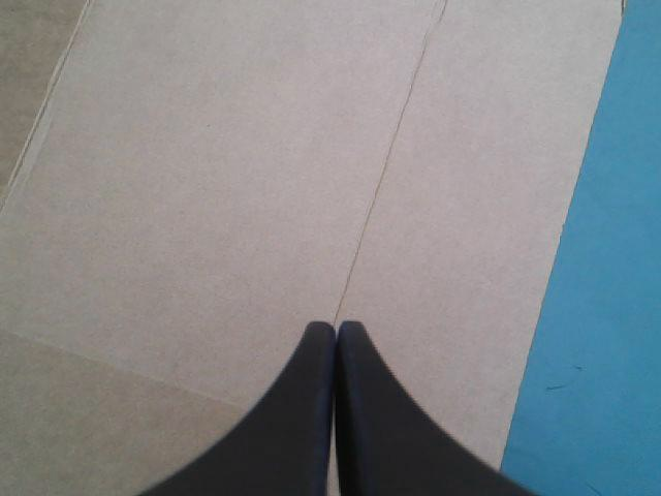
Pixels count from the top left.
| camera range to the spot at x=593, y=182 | 276 mm |
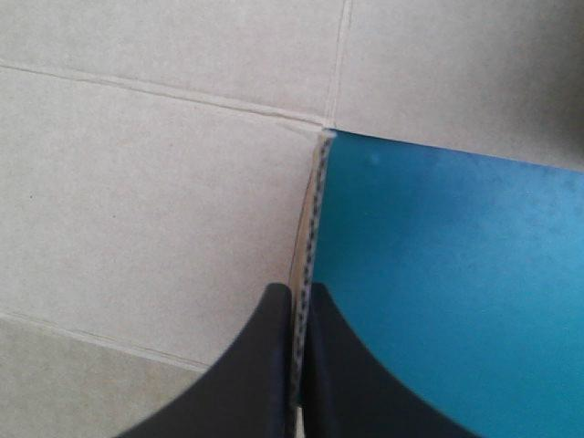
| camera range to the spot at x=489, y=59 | 152 mm |
